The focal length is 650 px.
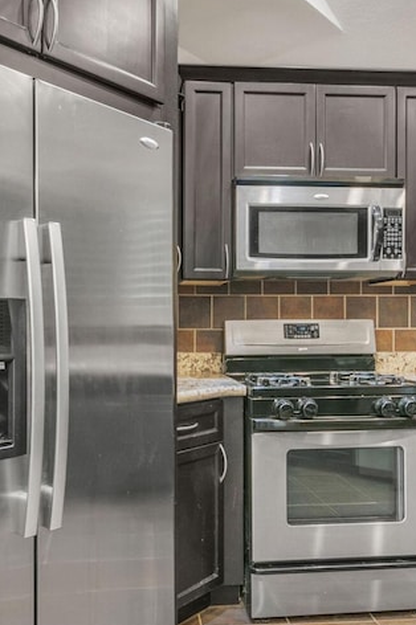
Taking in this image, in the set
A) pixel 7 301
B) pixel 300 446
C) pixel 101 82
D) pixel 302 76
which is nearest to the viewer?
pixel 7 301

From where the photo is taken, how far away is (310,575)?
261cm

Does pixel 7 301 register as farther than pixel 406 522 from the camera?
No

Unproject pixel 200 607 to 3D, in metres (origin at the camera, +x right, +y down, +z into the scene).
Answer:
(-0.03, 1.19, 2.65)

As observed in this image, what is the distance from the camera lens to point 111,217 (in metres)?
1.77

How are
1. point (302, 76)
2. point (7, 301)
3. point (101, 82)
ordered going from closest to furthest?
point (7, 301) < point (101, 82) < point (302, 76)

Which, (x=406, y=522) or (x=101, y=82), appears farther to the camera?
(x=406, y=522)

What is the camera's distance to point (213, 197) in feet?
9.80

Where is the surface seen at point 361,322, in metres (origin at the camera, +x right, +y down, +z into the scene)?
(0.79, 0.05, 3.42)

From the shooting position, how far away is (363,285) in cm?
343

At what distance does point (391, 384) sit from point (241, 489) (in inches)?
29.4

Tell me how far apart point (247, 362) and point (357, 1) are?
5.46 feet

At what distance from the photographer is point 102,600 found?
1748 mm

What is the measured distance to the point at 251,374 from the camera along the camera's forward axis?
3191mm

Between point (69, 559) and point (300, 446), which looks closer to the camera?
point (69, 559)

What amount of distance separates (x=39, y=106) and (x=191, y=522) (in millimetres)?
1629

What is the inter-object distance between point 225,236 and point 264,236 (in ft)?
0.57

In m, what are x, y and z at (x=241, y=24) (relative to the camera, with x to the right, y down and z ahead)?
(0.14, -1.19, 2.69)

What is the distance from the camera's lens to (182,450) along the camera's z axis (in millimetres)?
2412

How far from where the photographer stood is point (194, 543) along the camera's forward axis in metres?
2.51

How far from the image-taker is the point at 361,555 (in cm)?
265

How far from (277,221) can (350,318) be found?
29.8 inches

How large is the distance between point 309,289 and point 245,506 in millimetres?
1215
